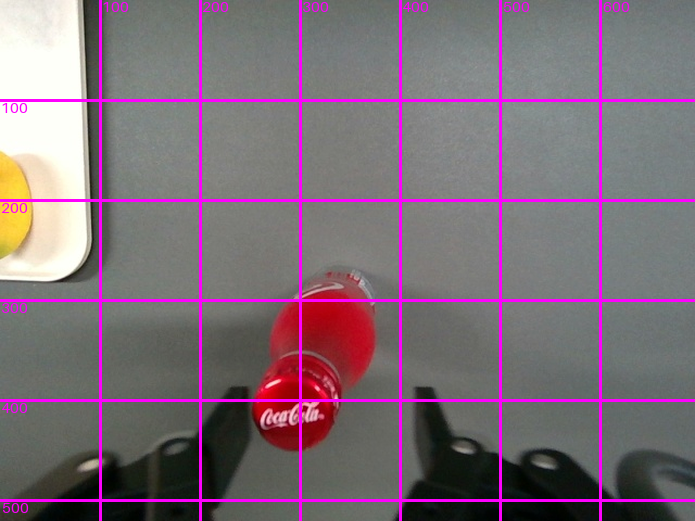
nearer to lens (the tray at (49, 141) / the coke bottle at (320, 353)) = coke bottle
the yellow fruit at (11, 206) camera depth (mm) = 285
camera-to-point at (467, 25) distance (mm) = 287
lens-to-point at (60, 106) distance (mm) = 300
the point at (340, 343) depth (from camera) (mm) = 174
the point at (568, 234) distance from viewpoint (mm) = 300
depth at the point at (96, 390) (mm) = 323
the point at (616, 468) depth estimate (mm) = 316
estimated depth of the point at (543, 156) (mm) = 295
